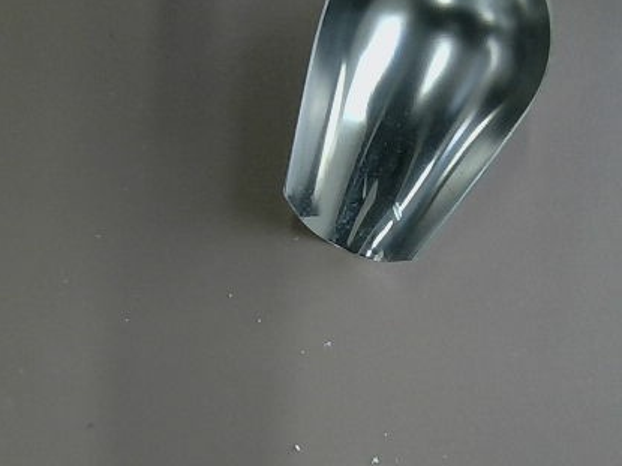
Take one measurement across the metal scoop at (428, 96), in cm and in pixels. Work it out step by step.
Physical size ≈ 9.2 cm
Edge pixels: (310, 66), (519, 119)
Size in pixels = √((519 - 310)² + (119 - 66)²) = 216 px
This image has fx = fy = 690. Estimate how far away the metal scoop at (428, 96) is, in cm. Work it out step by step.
Depth = focal length × physical size / size in pixels = 690 × 9.2 / 216 = 29.4 cm
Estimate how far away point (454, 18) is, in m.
0.29
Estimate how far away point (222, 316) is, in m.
0.35
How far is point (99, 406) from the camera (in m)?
0.35
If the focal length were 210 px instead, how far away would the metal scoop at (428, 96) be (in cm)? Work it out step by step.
Depth = focal length × physical size / size in pixels = 210 × 9.2 / 216 = 8.9 cm
